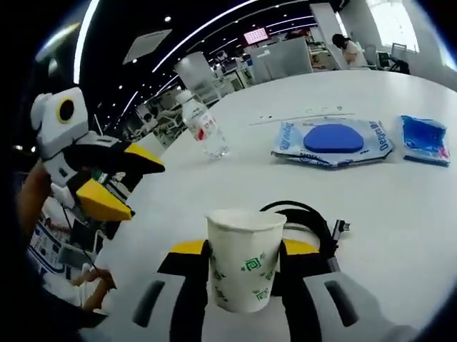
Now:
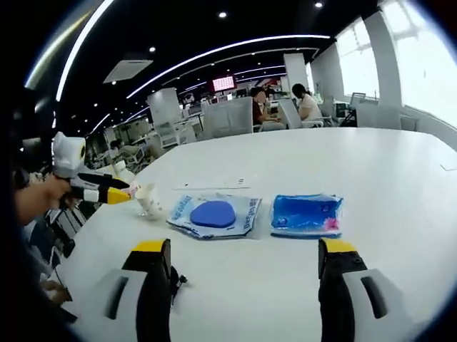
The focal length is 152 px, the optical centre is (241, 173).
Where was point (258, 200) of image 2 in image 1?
[377, 123]
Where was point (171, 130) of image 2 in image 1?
[210, 88]
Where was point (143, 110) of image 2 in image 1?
[172, 79]
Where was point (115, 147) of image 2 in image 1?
[150, 118]
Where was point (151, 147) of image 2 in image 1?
hidden
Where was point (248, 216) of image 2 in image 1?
[380, 137]
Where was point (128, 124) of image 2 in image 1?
[160, 96]
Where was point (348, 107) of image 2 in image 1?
[391, 57]
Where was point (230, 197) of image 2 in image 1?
[345, 120]
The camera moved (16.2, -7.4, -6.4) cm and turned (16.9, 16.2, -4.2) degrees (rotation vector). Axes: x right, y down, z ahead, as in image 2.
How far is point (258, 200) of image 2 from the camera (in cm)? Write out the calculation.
Match in image 1: (377, 123)
Lens distortion: too large to triangulate
Estimated depth ≈ 34.0 cm
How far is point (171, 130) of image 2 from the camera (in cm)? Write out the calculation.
Match in image 1: (210, 88)
Lens distortion: too large to triangulate
Estimated depth ≈ 299.5 cm
